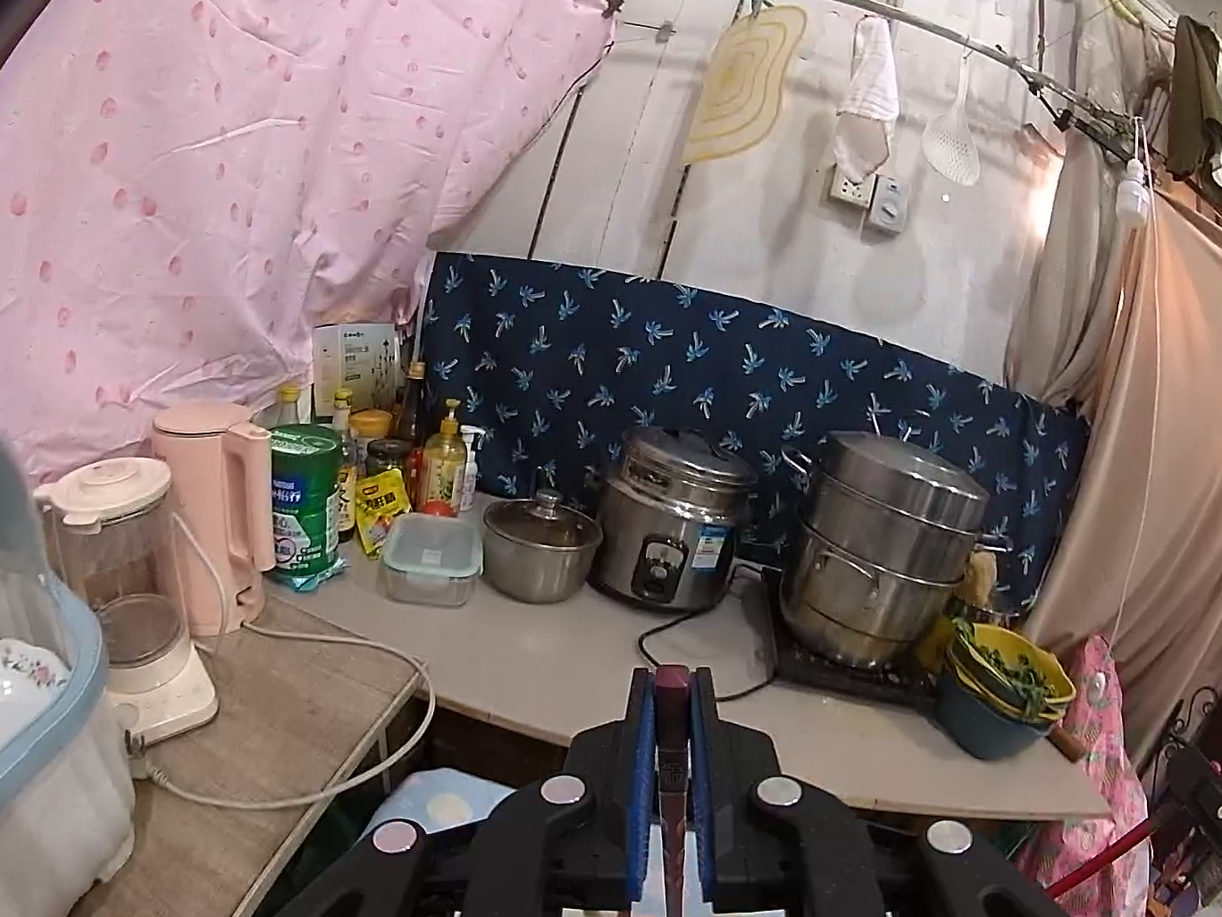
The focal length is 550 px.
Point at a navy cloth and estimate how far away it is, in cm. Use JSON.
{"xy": [553, 357], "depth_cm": 103.3}
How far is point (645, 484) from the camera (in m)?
0.82
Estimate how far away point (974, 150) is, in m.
0.74
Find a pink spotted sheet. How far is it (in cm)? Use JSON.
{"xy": [324, 135], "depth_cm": 51.5}
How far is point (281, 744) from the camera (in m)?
0.39
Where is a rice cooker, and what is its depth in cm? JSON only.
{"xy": [677, 498], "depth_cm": 81.5}
